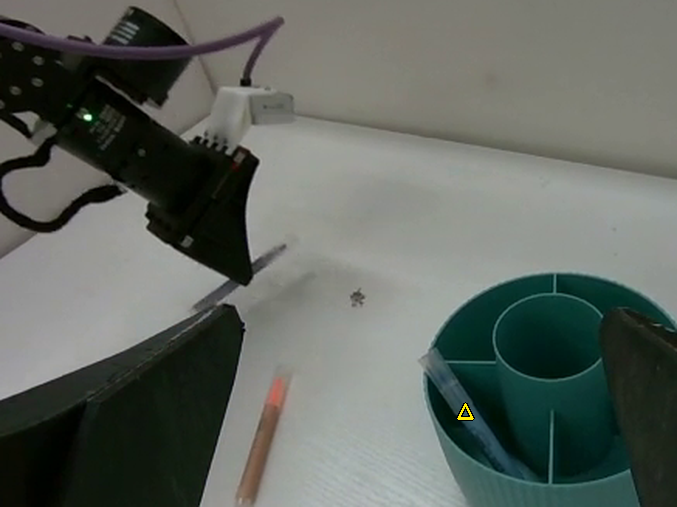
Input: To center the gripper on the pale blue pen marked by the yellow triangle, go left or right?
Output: Right
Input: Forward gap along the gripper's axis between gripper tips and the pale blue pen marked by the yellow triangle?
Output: 2.7 inches
